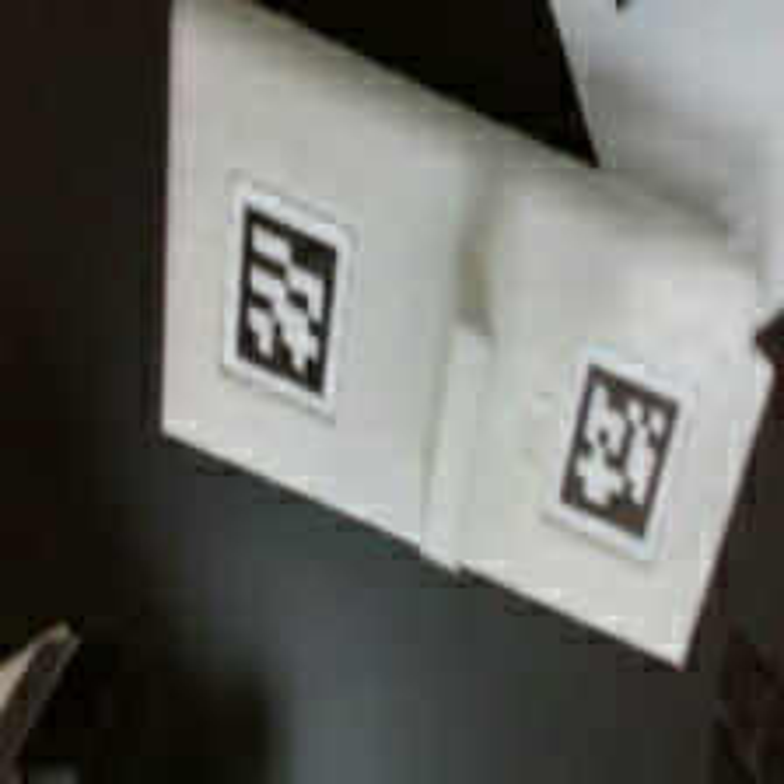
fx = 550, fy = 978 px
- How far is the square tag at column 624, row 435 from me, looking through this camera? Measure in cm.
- Roughly 12 centimetres from the viewpoint.
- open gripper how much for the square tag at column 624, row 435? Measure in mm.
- Somewhere near 25 millimetres.
